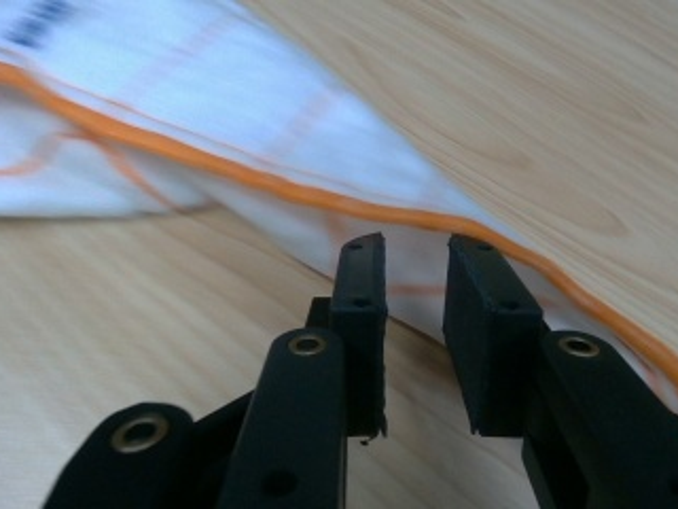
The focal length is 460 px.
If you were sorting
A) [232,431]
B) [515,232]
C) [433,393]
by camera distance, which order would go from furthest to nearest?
[515,232] → [433,393] → [232,431]

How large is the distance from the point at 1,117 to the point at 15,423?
0.091m

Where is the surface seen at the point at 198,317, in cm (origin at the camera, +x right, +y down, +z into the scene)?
(-4.2, 1.9, 14.0)

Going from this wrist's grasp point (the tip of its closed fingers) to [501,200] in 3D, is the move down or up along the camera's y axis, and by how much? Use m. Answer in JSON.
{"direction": "up", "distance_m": 0.028}

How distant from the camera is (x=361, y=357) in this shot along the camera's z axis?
0.255 ft

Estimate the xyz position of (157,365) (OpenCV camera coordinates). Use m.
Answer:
(-0.050, 0.031, 0.132)

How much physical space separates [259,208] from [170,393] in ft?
0.193

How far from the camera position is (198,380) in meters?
0.130

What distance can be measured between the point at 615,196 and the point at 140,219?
173mm

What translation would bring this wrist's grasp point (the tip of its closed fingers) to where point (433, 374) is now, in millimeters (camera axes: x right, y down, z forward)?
(11, 27, 21)

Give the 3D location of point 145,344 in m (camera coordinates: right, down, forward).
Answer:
(-0.055, 0.026, 0.135)

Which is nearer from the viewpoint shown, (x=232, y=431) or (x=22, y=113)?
(x=232, y=431)

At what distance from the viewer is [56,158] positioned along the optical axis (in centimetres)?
14.7

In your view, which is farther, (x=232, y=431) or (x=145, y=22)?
(x=145, y=22)

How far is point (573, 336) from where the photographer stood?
0.072 metres

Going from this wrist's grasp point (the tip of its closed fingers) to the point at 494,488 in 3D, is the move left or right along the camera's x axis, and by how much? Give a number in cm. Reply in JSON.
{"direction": "right", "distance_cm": 2.5}

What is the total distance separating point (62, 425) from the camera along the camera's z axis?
0.123 m

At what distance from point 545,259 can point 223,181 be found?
4.29 inches

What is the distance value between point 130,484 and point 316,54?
0.189 meters

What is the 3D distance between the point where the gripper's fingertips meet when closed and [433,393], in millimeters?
38

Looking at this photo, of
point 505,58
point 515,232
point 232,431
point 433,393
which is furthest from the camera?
point 505,58

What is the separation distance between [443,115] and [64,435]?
0.547ft

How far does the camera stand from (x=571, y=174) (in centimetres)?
17.4

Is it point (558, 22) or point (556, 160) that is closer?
point (556, 160)

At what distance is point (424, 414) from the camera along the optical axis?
127 millimetres

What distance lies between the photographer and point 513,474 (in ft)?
0.394

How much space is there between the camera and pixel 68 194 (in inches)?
5.84
